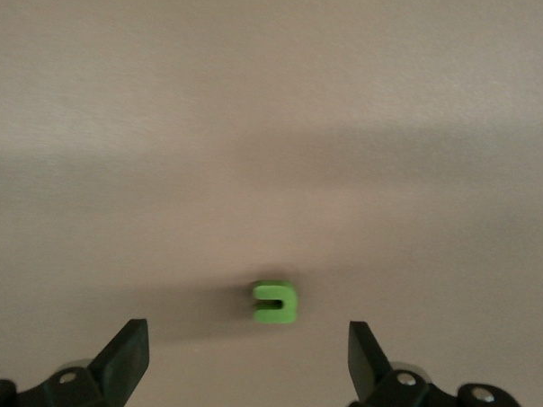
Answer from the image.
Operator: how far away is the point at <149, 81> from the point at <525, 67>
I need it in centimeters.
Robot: Somewhere around 19.7 centimeters.
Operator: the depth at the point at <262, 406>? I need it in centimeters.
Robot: It's 21.4 centimeters away.
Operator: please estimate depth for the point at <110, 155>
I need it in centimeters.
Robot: I'd say 18.4 centimeters.
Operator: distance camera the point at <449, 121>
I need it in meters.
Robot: The point at <449, 121> sits about 0.188 meters away.
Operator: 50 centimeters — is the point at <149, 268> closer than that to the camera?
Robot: Yes
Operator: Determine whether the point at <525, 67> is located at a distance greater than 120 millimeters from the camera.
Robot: Yes
